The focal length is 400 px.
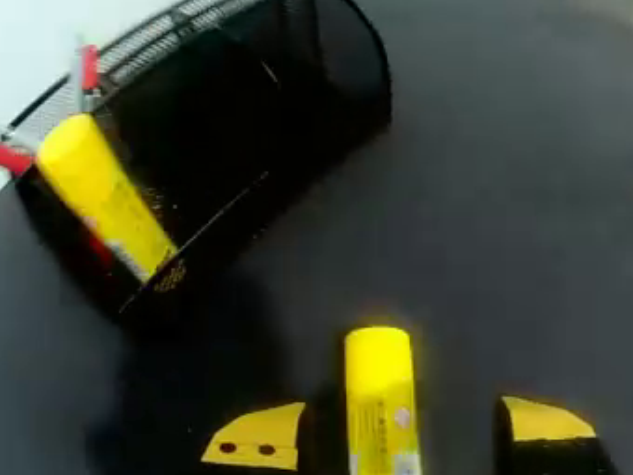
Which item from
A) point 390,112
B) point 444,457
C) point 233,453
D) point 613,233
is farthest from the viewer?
point 390,112

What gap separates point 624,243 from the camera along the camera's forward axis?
0.192m

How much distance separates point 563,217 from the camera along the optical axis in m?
0.209

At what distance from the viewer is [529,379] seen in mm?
164

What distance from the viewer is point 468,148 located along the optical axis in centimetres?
24.8

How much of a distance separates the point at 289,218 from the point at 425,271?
0.281 feet

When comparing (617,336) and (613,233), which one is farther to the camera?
(613,233)

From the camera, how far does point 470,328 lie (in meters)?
0.184

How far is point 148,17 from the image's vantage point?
0.362 meters

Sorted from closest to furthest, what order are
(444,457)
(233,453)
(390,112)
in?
1. (233,453)
2. (444,457)
3. (390,112)

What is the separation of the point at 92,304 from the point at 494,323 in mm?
242

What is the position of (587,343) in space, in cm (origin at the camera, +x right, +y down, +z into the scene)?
(14.0, 5.8, 16.6)

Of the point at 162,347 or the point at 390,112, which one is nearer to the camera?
the point at 162,347

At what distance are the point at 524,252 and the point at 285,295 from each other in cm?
13.6

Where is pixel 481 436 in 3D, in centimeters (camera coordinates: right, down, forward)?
(7.2, 9.4, 15.4)

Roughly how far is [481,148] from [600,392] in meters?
0.175

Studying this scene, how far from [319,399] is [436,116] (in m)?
0.208

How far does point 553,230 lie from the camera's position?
0.205 m

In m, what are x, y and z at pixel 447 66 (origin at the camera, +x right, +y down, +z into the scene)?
(0.108, -0.148, 0.301)

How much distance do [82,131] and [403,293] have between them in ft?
0.565

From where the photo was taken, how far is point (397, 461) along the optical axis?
5.35 inches

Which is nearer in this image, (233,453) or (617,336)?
(233,453)

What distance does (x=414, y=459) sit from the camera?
0.453 ft
